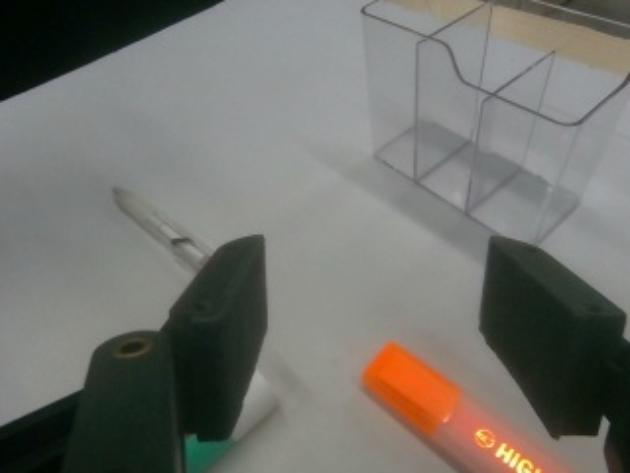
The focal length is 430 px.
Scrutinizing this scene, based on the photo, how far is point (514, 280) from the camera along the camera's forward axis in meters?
0.083

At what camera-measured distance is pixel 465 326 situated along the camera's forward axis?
21.3cm

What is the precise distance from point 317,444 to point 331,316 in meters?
0.064

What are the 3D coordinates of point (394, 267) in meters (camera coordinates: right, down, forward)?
(0.046, 0.017, 0.242)

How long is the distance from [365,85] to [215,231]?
0.184 metres

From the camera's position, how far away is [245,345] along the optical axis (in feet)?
0.261

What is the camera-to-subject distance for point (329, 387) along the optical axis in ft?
0.671

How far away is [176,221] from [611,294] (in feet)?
0.854

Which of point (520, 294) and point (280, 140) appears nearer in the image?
point (520, 294)

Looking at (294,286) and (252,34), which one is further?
(252,34)

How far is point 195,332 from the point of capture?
6.7 cm

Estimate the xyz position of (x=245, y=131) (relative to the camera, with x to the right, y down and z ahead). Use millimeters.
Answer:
(-55, -84, 346)

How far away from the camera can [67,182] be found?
336 mm

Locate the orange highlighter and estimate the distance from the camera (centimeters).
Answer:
(457, 414), 17.2 centimeters

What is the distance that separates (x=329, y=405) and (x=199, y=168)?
0.663ft

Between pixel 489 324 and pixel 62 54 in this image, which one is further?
pixel 62 54

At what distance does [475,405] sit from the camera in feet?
0.575

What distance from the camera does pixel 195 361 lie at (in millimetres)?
68
